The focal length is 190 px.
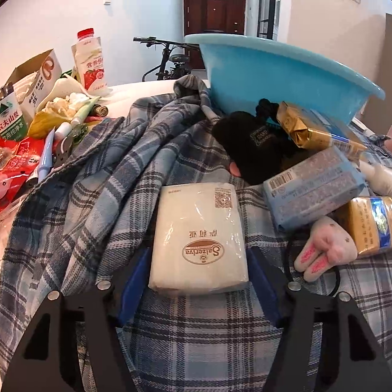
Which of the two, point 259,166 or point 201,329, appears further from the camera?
point 259,166

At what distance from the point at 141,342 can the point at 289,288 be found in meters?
0.089

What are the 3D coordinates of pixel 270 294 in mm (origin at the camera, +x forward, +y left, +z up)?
(70, -34, -45)

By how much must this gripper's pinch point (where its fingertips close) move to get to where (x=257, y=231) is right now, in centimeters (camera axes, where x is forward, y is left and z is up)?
(0.2, -4.5, 1.2)

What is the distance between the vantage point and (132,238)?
105mm

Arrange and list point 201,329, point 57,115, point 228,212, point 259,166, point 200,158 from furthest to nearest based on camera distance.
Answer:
point 57,115, point 200,158, point 259,166, point 228,212, point 201,329

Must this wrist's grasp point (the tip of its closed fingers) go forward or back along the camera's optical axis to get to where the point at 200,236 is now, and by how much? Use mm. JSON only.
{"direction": "back", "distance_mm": 24}

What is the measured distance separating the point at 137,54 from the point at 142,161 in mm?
1767

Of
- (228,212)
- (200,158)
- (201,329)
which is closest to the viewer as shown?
(201,329)

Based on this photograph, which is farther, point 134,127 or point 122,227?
point 134,127

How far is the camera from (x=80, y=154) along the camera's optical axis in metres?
0.146

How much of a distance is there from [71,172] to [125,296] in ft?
0.390

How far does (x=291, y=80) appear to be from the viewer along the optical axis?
129mm

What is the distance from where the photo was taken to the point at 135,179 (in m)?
0.123

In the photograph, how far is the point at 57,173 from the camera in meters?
0.111

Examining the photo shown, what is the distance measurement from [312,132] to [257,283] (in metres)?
0.111

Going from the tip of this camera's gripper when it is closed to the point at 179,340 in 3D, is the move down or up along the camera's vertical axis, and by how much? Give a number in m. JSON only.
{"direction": "down", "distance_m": 0.045}

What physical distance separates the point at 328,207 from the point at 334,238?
0.90 inches

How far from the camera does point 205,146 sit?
18.8 cm

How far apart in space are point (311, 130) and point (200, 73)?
12.042ft

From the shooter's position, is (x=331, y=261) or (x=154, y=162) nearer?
(x=331, y=261)

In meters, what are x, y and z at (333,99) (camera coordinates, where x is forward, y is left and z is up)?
(0.128, -0.136, 0.098)

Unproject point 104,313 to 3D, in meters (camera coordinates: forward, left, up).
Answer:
(0.055, 0.036, -0.046)

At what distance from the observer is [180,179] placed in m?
0.162

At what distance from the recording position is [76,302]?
0.196ft

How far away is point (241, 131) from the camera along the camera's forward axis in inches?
5.82

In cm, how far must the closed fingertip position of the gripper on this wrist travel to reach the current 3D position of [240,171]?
7.7
